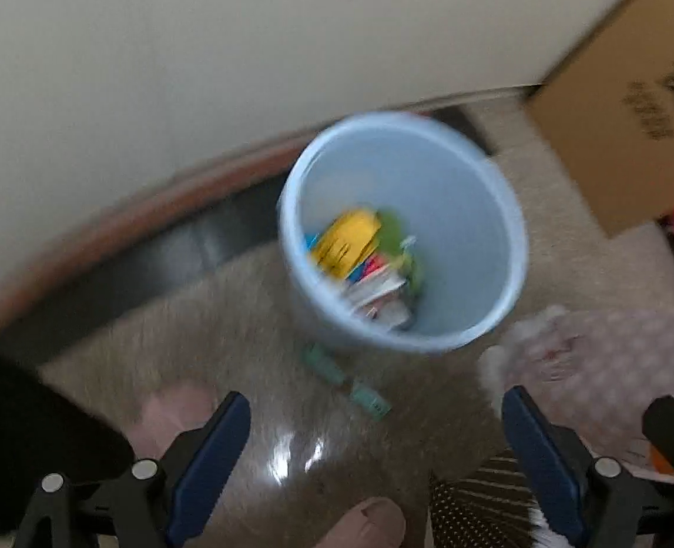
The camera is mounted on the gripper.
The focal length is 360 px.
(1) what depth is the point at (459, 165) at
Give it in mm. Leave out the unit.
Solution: 388
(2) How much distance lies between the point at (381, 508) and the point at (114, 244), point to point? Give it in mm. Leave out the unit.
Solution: 582
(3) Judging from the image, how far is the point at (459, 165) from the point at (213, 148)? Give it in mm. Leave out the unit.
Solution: 334
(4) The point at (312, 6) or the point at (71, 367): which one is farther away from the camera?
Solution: point at (71, 367)
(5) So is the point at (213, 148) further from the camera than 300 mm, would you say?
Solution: Yes.
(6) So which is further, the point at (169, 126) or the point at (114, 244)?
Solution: point at (114, 244)
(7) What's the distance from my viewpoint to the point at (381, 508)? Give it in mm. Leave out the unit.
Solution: 448
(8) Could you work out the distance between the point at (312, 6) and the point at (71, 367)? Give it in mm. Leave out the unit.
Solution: 595
